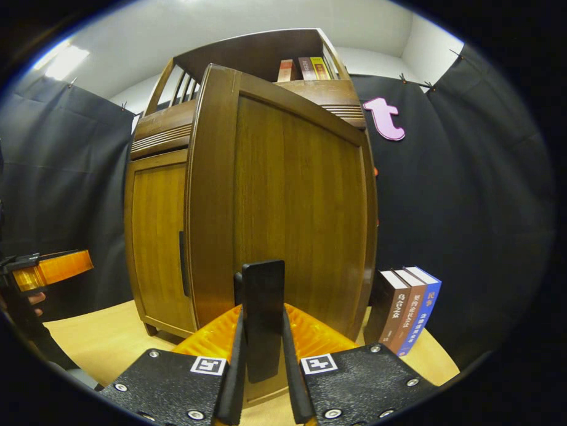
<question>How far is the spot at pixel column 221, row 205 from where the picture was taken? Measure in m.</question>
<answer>0.157 meters</answer>
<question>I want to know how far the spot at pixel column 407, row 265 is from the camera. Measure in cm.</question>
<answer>76.9 centimeters</answer>
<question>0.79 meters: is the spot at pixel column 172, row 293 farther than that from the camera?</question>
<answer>no</answer>
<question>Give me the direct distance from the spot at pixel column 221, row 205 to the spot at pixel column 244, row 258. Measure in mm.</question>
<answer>56 millimeters</answer>
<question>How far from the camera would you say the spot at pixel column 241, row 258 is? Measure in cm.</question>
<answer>16.6 centimeters</answer>
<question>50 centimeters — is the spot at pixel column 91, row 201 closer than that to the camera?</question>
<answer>no</answer>
